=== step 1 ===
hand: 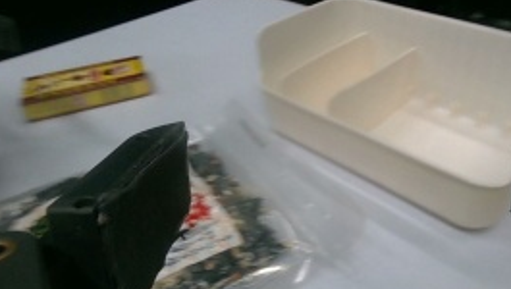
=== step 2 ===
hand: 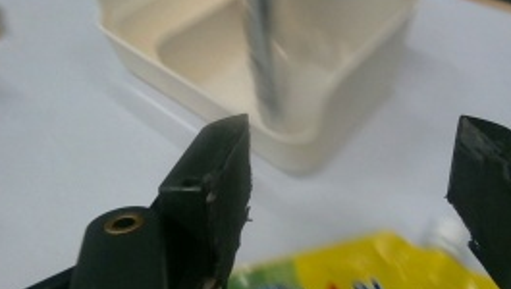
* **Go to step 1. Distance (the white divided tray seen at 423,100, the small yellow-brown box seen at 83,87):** 34.3 cm.
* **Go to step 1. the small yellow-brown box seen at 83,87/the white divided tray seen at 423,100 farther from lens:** The small yellow-brown box.
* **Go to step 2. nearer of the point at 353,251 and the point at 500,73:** The point at 353,251.
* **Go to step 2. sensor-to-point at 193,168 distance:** 7.7 cm.
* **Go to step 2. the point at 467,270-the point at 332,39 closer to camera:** The point at 467,270.
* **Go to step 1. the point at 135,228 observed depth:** 7.2 cm.
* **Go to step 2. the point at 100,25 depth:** 35.2 cm.
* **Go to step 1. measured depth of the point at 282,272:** 26.8 cm.
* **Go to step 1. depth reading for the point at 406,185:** 28.9 cm.
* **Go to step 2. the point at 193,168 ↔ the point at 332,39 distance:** 30.8 cm.
